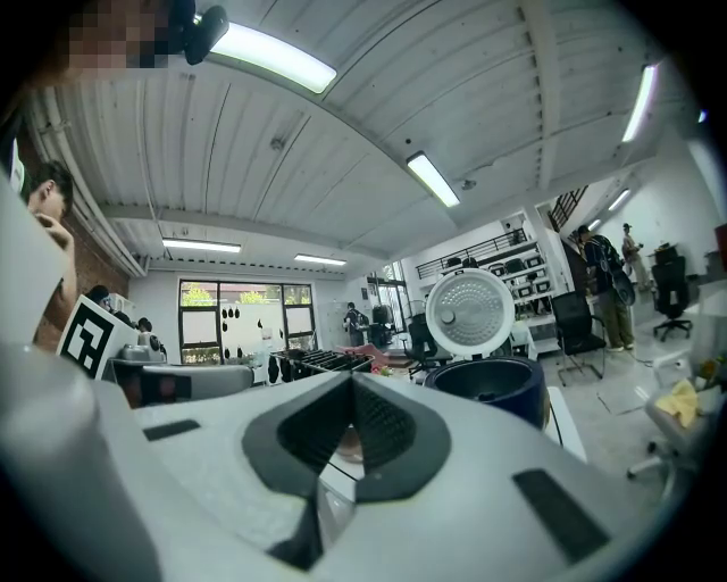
(1) I'd like the distance from the camera to the spot at (243, 315). I need it in feet. Tell me briefly.
Solution: 12.4 ft.
(2) Point to a cooker.
Solution: (492, 388)
